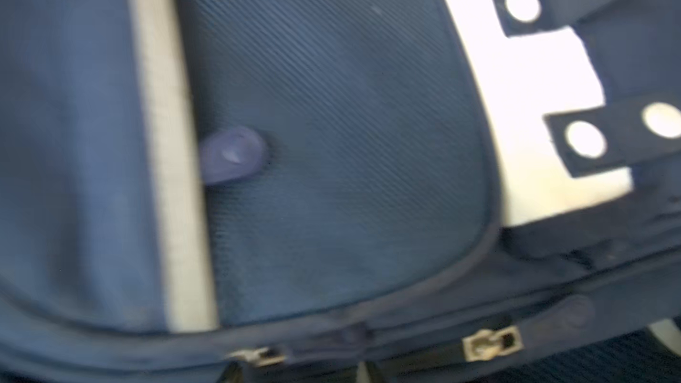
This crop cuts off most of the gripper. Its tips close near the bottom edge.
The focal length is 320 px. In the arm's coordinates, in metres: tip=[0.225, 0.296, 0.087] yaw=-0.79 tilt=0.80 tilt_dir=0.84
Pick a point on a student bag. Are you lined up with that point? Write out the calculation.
Student bag: at (327, 91)
Going straight down, the gripper lands at: (295, 372)
Gap right in the image: about 0.012 m
Gap up in the image: about 0.077 m
Image right, in the arm's axes = (cos(yaw), sin(yaw)) = (cos(-0.79), sin(-0.79)) = (0.704, -0.710)
Image up, in the arm's axes = (-sin(yaw), cos(yaw)) = (0.710, 0.704)
Move = gap right * image right + gap up * image up = 0.012 * (0.704, -0.710) + 0.077 * (0.710, 0.704) = (0.063, 0.046) m
Target = tip + move = (0.225, 0.296) + (0.063, 0.046) = (0.288, 0.342) m
Distance to move = sqrt(0.063^2 + 0.046^2) = 0.078 m
Lined up (within 0.02 m)? 0.078 >= 0.02, so no
